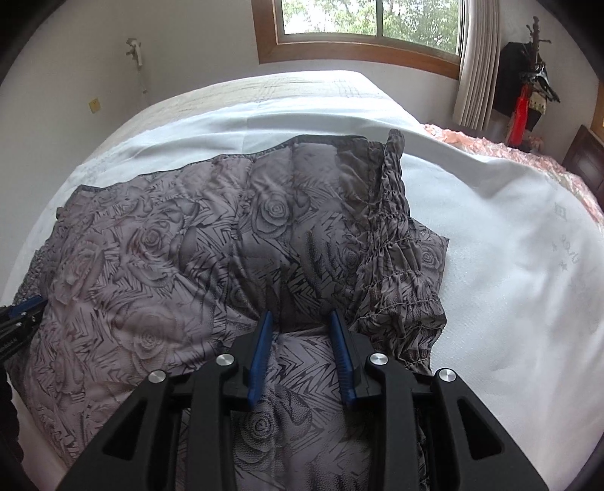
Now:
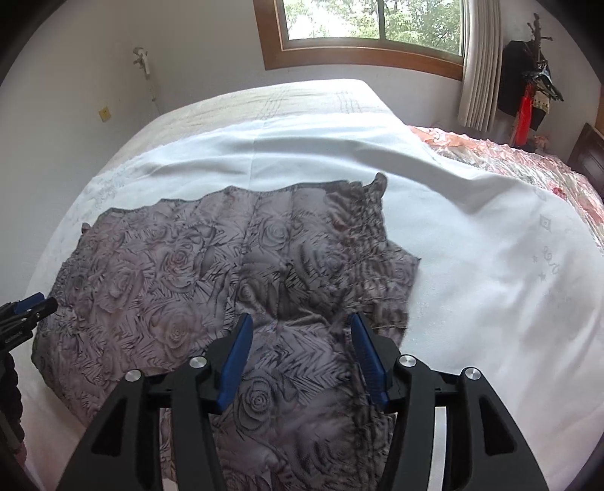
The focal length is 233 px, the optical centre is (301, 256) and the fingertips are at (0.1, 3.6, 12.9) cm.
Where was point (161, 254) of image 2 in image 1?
[128, 231]
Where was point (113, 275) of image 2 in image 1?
[72, 259]
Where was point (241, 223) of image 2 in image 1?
[231, 196]
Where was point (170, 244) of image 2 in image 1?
[140, 220]
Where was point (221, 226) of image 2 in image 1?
[207, 202]
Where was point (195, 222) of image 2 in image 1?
[175, 195]
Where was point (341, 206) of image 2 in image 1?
[356, 172]
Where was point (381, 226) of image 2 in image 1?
[401, 199]
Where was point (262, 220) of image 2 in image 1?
[256, 194]
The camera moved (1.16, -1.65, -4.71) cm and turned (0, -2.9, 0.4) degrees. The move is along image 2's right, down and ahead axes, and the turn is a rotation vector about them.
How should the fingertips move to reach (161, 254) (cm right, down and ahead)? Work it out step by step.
In image 1: (128, 231)
Lens distortion: too large to triangulate
Estimated depth ~ 18.1 cm
Right of the camera ~ -12.5 cm
Down from the camera ~ -0.1 cm
From the fingertips = (right, down, depth) - fingertips = (-12.5, -0.1, 18.1) - (0.1, 3.6, 12.9) = (-12.6, -3.7, 5.2) cm
Between the fingers? no
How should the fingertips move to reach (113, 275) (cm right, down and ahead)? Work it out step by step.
In image 1: (72, 259)
Lens distortion: too large to triangulate
Estimated depth ~ 17.2 cm
Right of the camera ~ -18.4 cm
Down from the camera ~ 1.8 cm
From the fingertips = (right, down, depth) - fingertips = (-18.4, 1.8, 17.2) - (0.1, 3.6, 12.9) = (-18.5, -1.8, 4.3) cm
Between the fingers? no
